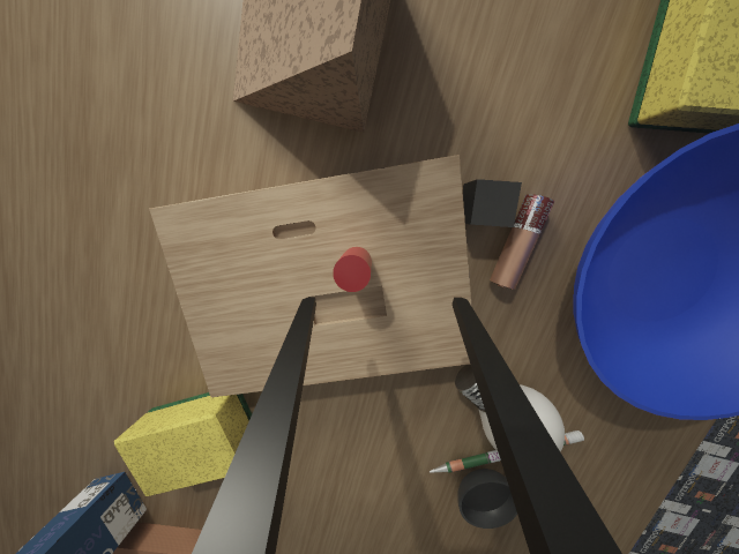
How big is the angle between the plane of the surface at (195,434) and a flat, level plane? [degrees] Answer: 0°
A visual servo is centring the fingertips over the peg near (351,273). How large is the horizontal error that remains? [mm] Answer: 18 millimetres
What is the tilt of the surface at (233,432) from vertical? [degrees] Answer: 0°
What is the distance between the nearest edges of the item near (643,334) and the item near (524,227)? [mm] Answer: 27 millimetres
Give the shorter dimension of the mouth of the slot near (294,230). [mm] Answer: 9 millimetres
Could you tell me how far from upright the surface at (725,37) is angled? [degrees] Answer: 90°
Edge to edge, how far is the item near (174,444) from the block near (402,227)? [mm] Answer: 11 millimetres
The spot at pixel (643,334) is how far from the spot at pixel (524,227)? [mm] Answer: 136 millimetres
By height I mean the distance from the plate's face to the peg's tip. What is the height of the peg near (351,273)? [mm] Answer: 37 millimetres
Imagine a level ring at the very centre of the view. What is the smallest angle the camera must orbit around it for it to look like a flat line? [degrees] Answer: 77°
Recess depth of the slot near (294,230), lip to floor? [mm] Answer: 4 millimetres
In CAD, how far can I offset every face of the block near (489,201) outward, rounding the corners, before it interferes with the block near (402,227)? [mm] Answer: 5 millimetres
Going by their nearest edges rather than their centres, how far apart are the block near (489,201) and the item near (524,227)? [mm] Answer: 9 millimetres
